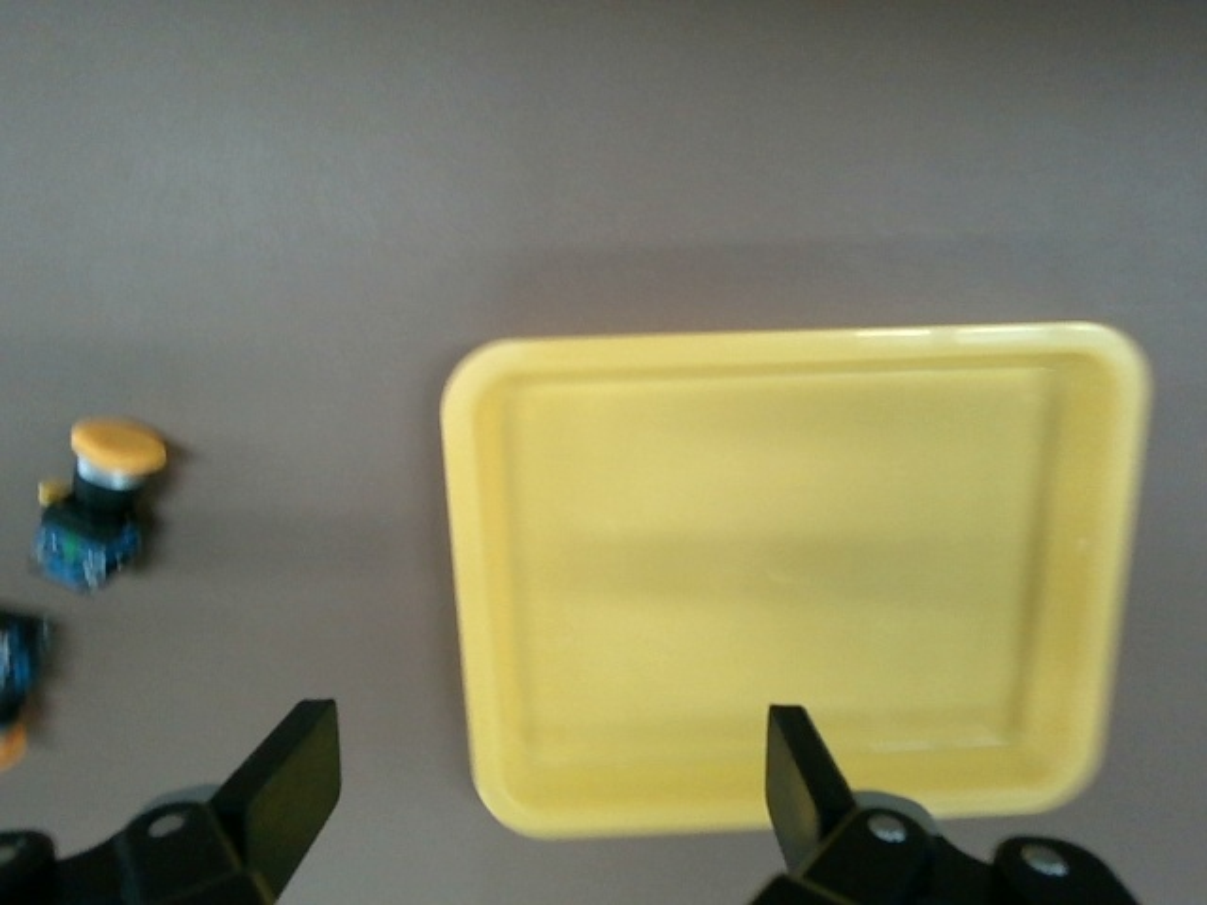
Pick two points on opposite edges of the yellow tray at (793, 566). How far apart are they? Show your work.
True span ≈ 33.3 cm
Edges: (456, 590), (1127, 571)
Apparent span = √((1127 − 456)² + (590 − 571)²) = 671 px
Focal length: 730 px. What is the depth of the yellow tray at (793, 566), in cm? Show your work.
Distance from the camera = focal length × true span ÷ apparent span = 730 × 33.3 ÷ 671 = 36.2 cm
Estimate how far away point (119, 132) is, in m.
0.333
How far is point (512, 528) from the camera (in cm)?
37.9
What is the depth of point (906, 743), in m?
0.411
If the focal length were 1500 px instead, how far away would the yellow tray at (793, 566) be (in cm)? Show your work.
Distance from the camera = focal length × true span ÷ apparent span = 1500 × 33.3 ÷ 671 = 74.4 cm
